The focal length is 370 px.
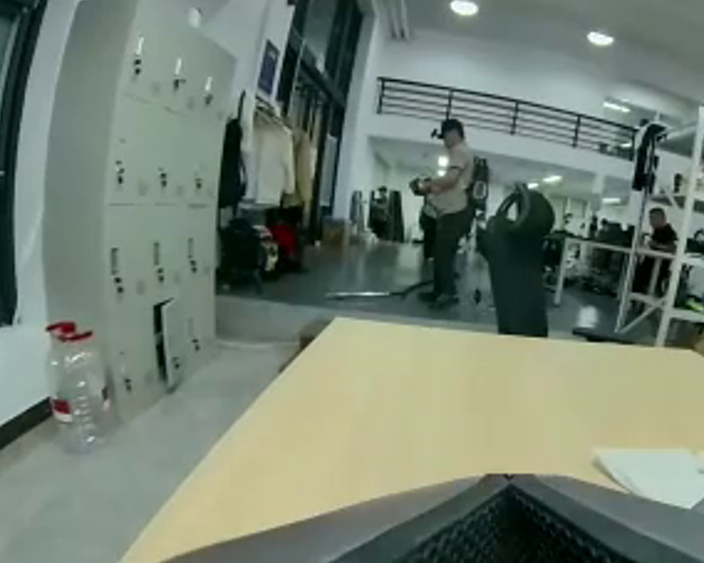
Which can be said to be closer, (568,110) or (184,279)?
(184,279)

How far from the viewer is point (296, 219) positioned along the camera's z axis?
383.0 cm

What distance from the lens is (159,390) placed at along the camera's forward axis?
1947mm

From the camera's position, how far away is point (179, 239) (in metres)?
2.02

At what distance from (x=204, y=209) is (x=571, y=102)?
14.844ft

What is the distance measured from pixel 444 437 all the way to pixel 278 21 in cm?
390.8

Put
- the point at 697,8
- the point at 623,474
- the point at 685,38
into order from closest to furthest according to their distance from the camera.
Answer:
the point at 623,474 < the point at 697,8 < the point at 685,38

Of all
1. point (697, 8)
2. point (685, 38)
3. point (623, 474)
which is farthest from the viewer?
point (685, 38)

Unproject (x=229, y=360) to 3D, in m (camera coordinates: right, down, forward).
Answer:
(-0.794, 0.492, 2.491)

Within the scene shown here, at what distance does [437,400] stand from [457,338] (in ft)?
1.06

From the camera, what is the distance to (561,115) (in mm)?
4171

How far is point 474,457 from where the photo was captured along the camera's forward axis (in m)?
0.39

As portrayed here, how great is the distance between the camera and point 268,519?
30.9 cm

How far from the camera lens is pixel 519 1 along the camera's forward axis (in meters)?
2.00

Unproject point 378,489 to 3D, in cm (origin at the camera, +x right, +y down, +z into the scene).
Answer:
(1.5, 20.3, 34.7)

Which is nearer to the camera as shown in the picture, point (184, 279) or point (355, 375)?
point (355, 375)

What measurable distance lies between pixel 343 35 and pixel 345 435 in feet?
19.11

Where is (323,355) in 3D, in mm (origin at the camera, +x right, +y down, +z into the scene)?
(-54, 132, 692)

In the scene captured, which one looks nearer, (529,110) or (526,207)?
(526,207)

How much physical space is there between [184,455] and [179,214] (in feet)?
3.70

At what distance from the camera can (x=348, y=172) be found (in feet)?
17.34

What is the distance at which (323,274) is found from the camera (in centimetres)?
390.2

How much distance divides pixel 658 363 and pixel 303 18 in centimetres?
481.5
